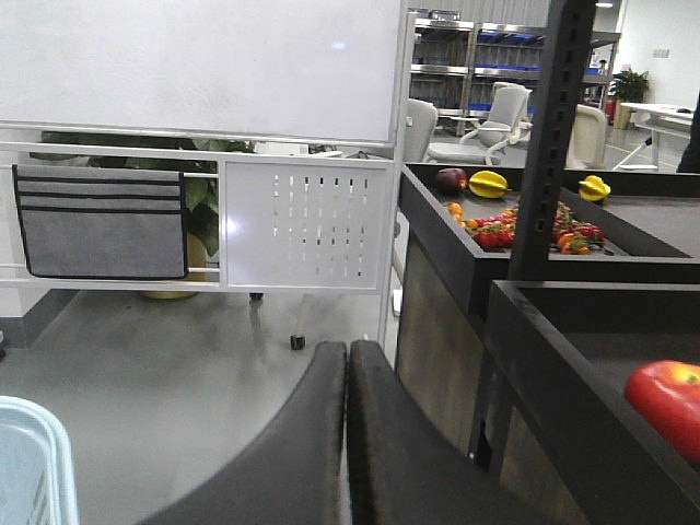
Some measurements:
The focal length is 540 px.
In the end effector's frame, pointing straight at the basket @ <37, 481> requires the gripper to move down.
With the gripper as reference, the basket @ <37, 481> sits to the left.
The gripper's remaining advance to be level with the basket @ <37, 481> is 15.9cm.
